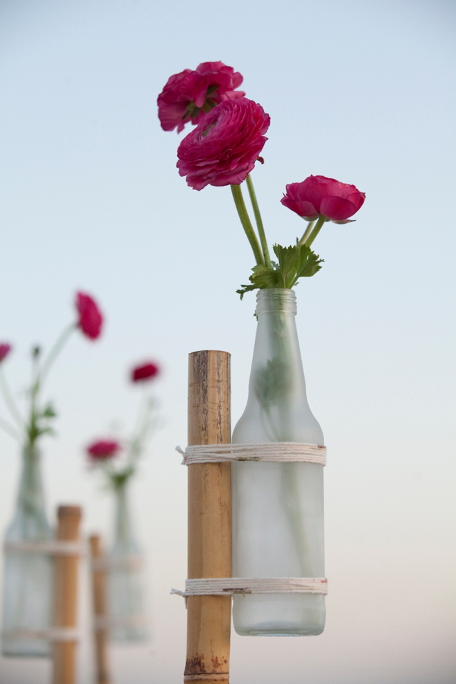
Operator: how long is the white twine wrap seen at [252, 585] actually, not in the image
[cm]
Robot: about 11.2 centimetres
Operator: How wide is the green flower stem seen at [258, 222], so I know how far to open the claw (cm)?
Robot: about 0.4 centimetres
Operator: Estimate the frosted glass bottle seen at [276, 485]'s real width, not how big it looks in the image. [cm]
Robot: about 6.5 centimetres
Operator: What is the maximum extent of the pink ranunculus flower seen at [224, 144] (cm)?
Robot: about 7.8 centimetres
